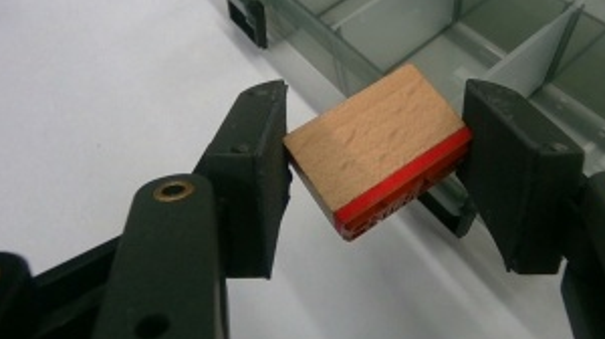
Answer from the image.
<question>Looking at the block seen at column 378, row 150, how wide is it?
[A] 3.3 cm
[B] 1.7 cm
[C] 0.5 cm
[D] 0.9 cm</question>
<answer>A</answer>
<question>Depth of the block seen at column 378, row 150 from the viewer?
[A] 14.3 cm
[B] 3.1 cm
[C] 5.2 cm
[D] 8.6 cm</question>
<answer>D</answer>
